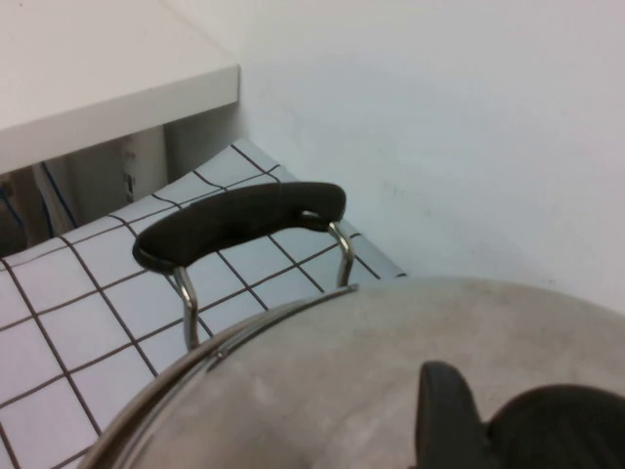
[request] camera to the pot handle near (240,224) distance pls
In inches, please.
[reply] 9.1 in
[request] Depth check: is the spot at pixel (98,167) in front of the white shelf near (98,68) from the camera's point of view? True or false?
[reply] false
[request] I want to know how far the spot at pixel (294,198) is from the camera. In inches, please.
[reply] 9.5 in
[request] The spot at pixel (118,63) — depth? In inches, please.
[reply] 19.0 in
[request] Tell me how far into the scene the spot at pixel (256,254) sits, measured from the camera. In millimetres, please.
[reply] 455 mm
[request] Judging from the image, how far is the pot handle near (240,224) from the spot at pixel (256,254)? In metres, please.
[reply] 0.224 m
